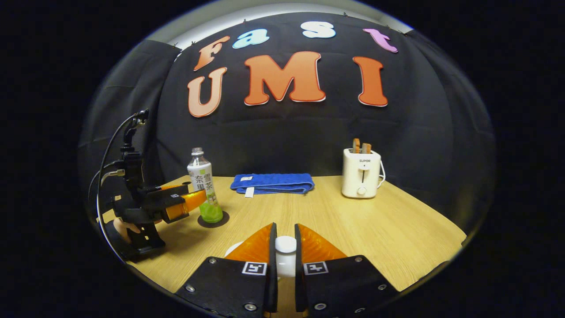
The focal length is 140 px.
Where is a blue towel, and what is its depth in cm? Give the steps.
Location: (273, 182)
Edge pixels: (231, 183), (314, 183)
Apparent span = 314 - 231 = 83 px
Real span ≈ 34.8 cm
Distance from the camera = focal length · real span / apparent span = 140 · 34.8 / 83 = 58.7 cm
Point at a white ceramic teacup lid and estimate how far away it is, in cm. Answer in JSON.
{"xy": [285, 242], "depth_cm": 10.9}
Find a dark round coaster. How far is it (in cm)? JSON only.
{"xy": [222, 222], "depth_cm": 32.1}
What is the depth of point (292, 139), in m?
0.65
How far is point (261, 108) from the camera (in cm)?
62.5
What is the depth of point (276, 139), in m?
0.66
